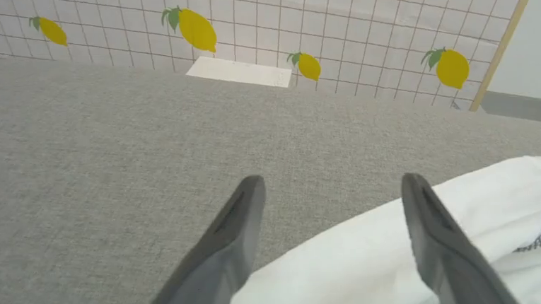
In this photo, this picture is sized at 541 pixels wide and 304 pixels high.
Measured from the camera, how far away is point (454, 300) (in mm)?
66

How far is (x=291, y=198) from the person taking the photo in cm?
20.4

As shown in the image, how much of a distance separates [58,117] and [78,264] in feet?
0.460

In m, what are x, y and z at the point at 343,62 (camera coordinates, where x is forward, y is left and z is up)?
(0.800, -0.171, 0.211)

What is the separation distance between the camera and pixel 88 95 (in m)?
0.297

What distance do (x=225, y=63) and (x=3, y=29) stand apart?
1.734ft

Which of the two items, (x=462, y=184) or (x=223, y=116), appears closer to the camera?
(x=462, y=184)

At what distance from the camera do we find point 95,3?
0.810m

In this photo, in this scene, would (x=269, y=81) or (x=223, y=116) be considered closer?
(x=223, y=116)

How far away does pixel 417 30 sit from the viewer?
727 millimetres

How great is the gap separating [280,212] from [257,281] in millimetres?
49

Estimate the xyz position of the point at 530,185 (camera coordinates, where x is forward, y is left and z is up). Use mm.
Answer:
(201, -168, -21)

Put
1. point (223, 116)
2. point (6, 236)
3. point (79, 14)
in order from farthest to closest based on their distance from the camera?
point (79, 14), point (223, 116), point (6, 236)

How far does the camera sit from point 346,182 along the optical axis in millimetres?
216

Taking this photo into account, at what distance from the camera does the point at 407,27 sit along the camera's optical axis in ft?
2.387

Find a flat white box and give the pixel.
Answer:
(238, 71)

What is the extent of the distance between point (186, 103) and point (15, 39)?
84.2cm

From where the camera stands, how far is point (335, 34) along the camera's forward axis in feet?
2.504
